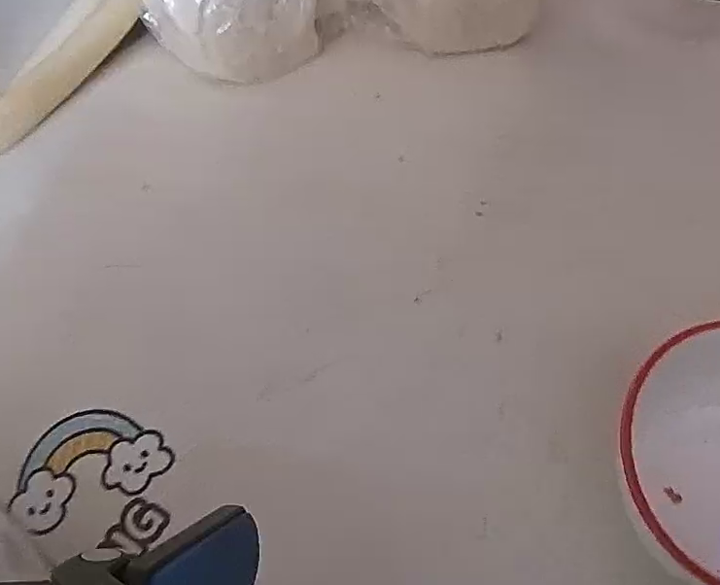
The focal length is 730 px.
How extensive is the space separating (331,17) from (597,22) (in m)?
0.148

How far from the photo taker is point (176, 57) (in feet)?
1.121

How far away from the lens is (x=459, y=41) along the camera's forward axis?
0.341 metres

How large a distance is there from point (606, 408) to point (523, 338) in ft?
0.123

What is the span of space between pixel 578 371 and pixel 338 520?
0.305ft

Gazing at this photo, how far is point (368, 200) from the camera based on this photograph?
28.6 cm

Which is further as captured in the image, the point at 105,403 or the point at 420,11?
the point at 420,11

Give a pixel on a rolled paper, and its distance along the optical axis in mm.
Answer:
[48, 70], 312 mm

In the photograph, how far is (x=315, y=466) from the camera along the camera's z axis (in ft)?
0.705

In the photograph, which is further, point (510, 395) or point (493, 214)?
point (493, 214)

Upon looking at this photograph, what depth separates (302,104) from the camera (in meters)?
0.326

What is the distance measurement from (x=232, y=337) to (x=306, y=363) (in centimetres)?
2.8

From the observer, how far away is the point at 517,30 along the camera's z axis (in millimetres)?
345

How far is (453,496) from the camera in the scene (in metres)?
0.207

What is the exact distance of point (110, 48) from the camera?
33.0cm

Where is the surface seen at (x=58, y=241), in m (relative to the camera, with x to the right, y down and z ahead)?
(-0.122, -0.022, 0.276)

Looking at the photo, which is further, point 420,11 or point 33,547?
point 420,11

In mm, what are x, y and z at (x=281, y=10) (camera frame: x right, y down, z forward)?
(-40, -129, 318)
